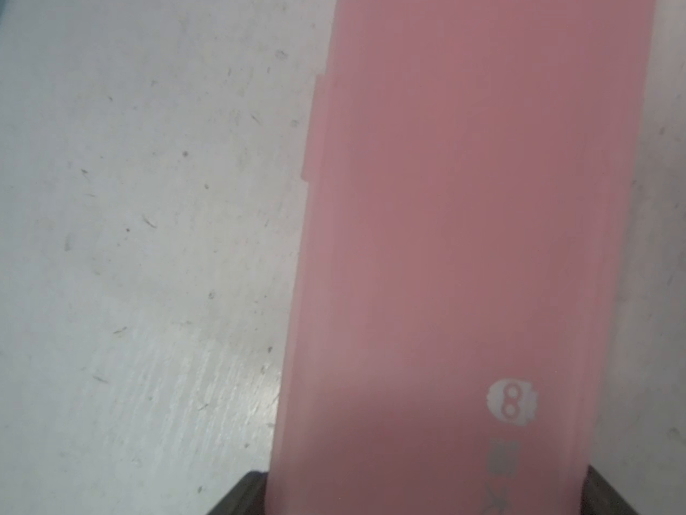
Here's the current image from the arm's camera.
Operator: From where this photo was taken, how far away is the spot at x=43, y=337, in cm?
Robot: approximately 12.7 cm
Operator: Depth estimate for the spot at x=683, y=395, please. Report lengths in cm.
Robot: approximately 8.1 cm
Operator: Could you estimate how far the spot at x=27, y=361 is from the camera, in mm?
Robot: approximately 128 mm
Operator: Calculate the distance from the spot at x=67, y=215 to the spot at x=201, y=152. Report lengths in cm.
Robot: approximately 4.8 cm
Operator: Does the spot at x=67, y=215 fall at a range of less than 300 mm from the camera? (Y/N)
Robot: Y
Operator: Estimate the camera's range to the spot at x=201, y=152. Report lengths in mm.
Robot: approximately 117 mm
